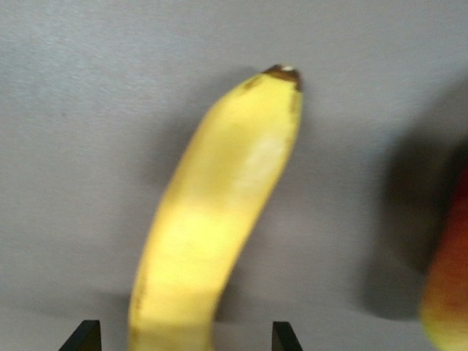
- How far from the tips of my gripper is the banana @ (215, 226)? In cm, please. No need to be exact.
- I'd put it at 7 cm.
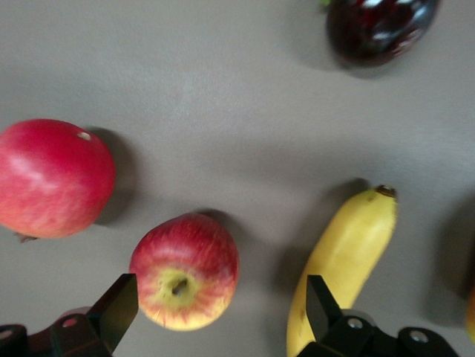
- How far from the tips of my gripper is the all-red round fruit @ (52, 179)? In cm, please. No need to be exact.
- I'd put it at 12 cm.
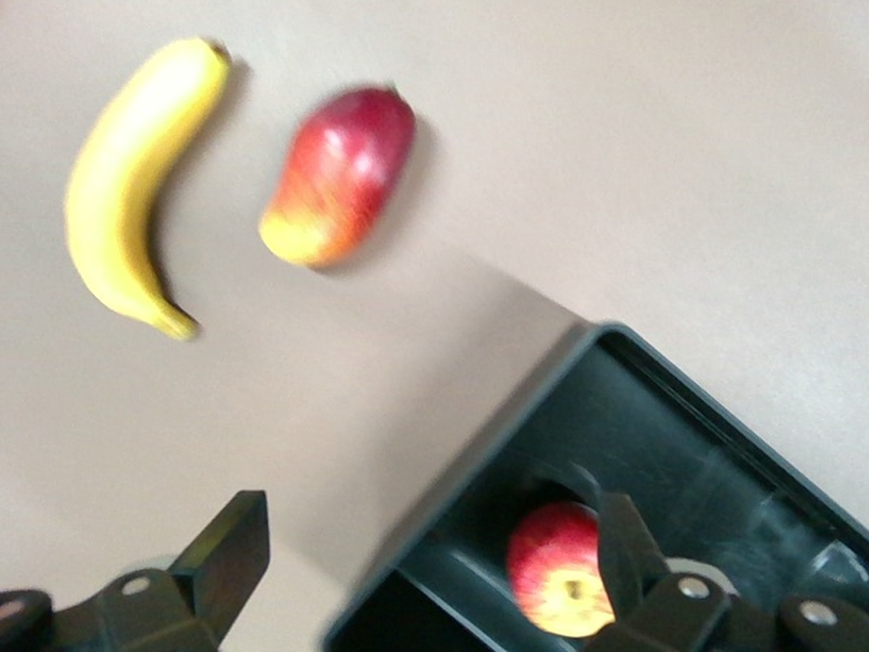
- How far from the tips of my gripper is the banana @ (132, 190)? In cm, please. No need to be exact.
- I'd put it at 31 cm.
